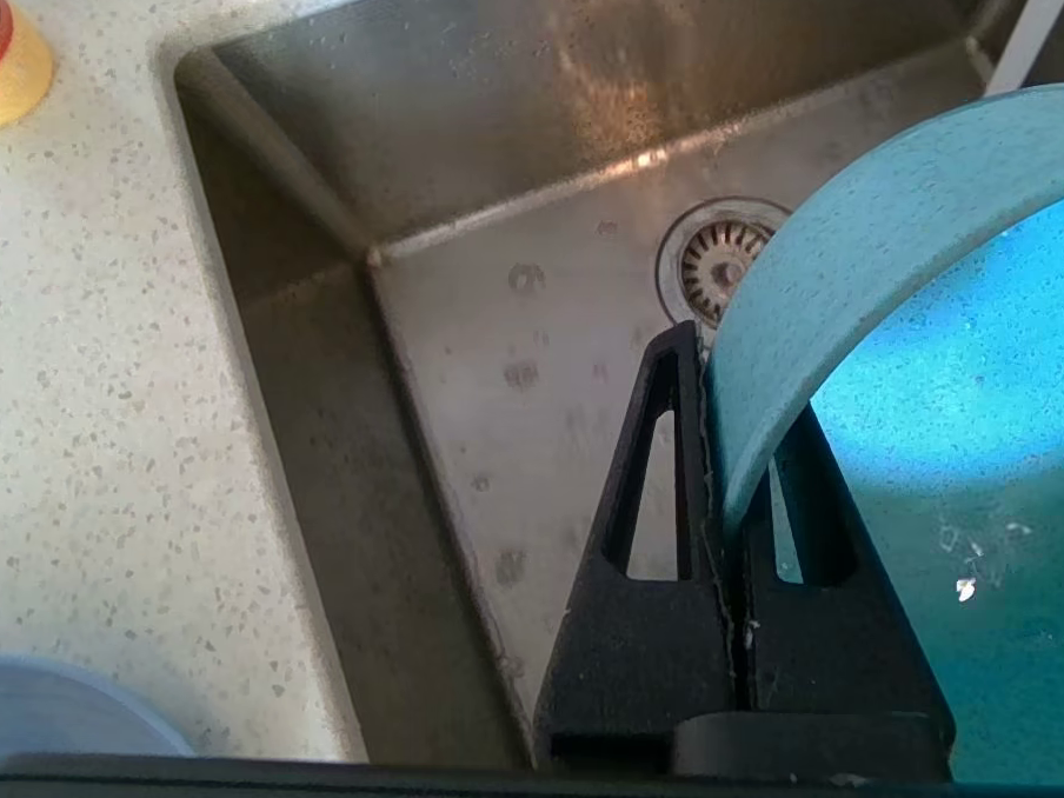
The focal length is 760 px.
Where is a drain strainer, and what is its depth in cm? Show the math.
Pixel: (715, 243)
Opposite edges: (669, 315), (744, 198)
Apparent size = √((744 − 669)² + (315 − 198)²) = 139 px
Real size ≈ 9.6 cm
Depth = focal length × real size ÷ apparent size = 760 × 9.6 ÷ 139 = 52.5 cm
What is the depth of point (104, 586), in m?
0.248
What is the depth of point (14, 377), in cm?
26.6
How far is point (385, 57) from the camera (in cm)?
34.1
